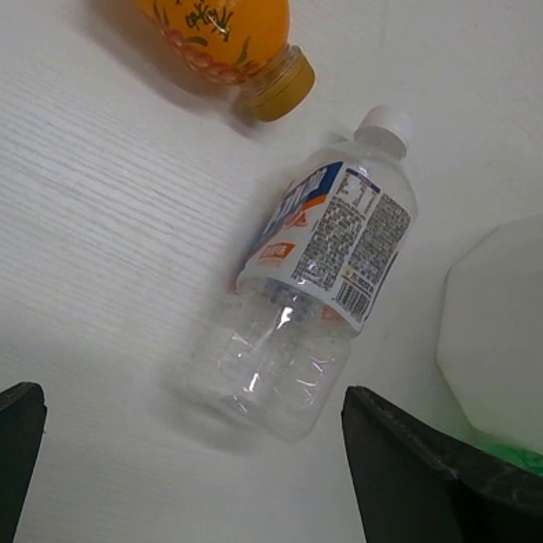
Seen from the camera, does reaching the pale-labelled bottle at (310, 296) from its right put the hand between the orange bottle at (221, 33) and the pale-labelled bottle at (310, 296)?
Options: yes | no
no
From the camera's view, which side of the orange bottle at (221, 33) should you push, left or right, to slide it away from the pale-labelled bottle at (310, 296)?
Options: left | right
right
